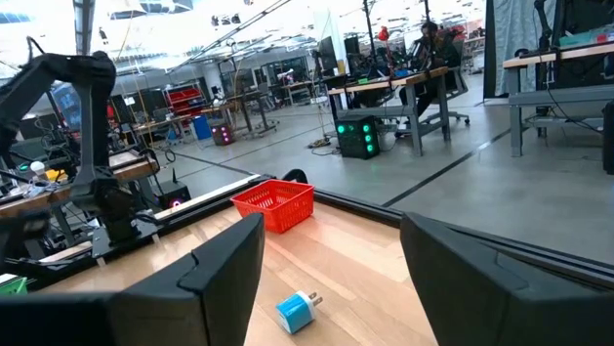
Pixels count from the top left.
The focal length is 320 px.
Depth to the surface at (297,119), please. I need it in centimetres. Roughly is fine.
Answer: Roughly 560 centimetres.
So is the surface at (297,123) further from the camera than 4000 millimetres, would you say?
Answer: yes
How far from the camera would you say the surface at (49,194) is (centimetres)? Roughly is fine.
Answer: 156 centimetres or so.
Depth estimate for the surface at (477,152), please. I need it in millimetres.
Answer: 3028 millimetres.
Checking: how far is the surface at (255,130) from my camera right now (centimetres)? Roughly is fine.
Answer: The camera is 564 centimetres from the surface at (255,130).
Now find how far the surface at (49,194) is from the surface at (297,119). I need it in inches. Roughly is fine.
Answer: That's roughly 170 inches.
